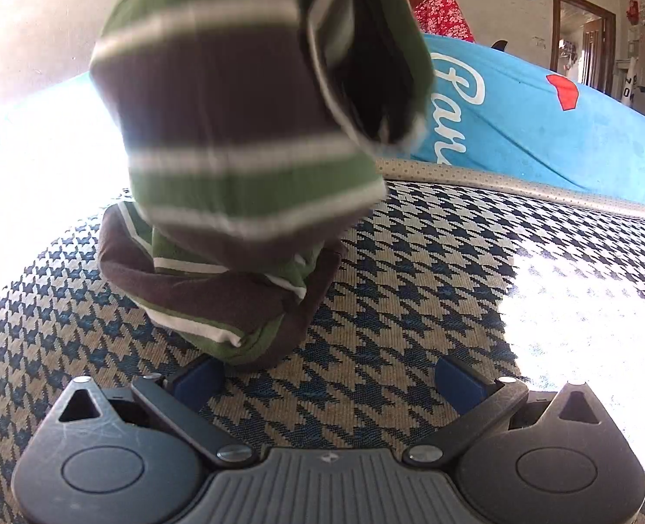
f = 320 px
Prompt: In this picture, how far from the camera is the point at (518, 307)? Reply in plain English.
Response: That's 17.0 cm.

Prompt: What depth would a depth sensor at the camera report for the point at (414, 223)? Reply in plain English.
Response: The point at (414, 223) sits about 24.2 cm away.

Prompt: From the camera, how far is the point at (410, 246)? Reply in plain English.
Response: Maybe 21.7 cm.

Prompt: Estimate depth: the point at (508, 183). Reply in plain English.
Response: About 30.8 cm.

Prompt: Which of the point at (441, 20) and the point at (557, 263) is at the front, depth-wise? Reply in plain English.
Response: Should be the point at (557, 263).

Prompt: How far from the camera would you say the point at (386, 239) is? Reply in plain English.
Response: I'd say 22.4 cm.

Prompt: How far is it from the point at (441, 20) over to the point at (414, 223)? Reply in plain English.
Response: ~105.5 cm

